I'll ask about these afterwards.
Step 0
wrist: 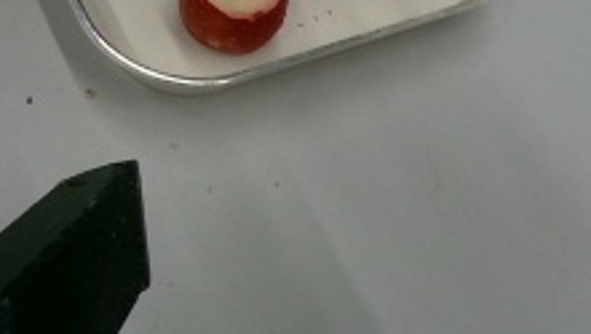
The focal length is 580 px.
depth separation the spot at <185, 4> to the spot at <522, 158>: 3.1 centimetres
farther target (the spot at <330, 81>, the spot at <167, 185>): The spot at <330, 81>
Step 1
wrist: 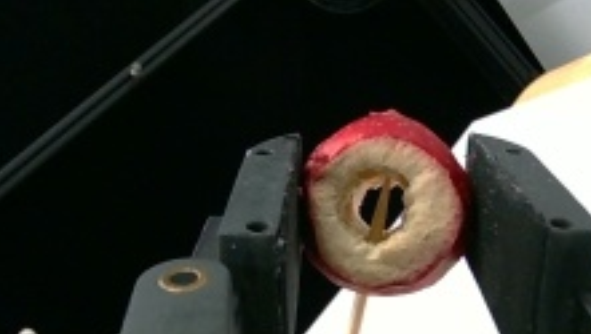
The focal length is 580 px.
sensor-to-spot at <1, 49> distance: 121.4 centimetres
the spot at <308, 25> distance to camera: 148.4 centimetres
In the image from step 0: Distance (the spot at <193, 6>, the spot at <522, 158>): 11.7 centimetres
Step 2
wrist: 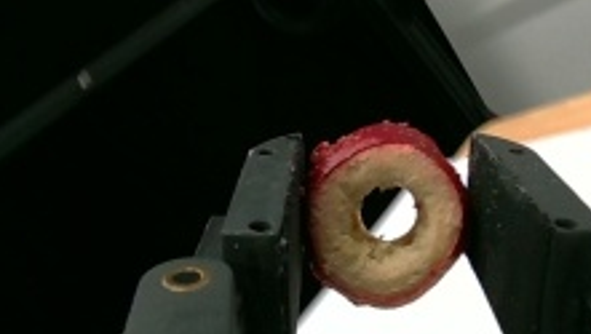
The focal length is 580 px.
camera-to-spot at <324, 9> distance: 160.5 centimetres
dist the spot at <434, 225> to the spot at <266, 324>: 3.6 centimetres
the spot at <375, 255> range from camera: 9.7 centimetres
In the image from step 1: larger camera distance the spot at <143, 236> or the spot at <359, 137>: The spot at <143, 236>
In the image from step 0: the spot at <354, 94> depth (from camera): 18.5 centimetres
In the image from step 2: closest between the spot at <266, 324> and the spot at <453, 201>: The spot at <266, 324>
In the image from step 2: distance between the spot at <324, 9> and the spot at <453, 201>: 157.4 centimetres
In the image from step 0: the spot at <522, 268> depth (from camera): 17.6 centimetres
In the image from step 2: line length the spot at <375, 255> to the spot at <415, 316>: 33.4 centimetres
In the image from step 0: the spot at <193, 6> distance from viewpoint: 15.9 centimetres
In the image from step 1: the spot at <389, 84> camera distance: 154.5 centimetres
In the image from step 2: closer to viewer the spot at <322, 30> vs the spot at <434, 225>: The spot at <434, 225>
